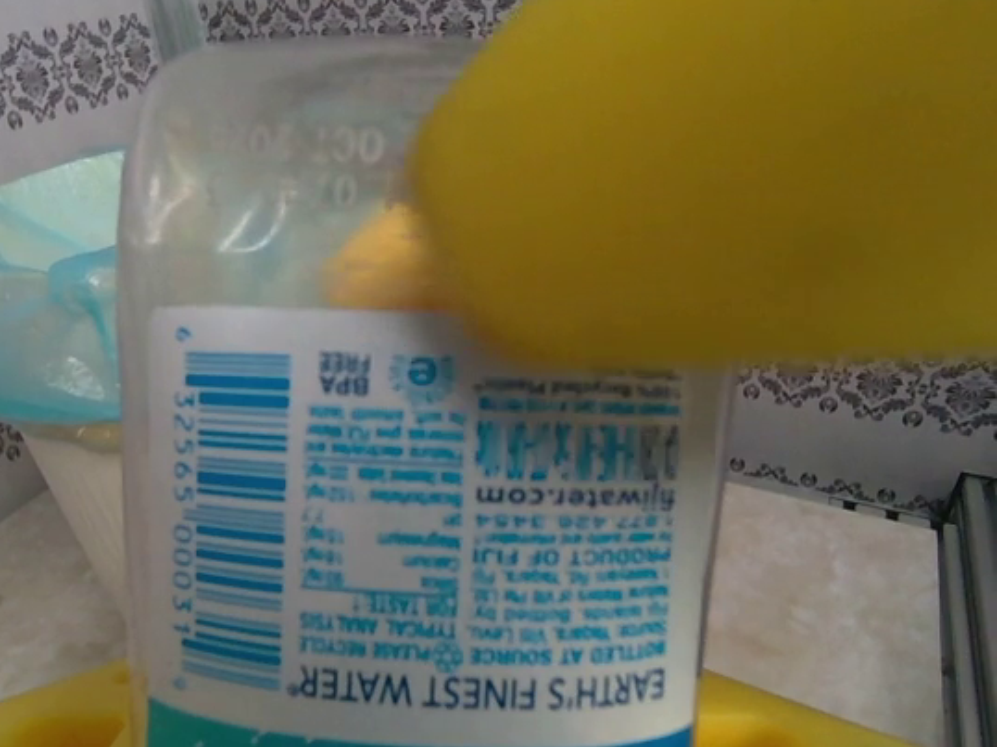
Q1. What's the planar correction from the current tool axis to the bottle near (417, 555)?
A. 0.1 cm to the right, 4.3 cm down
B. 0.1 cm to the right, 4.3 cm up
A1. B

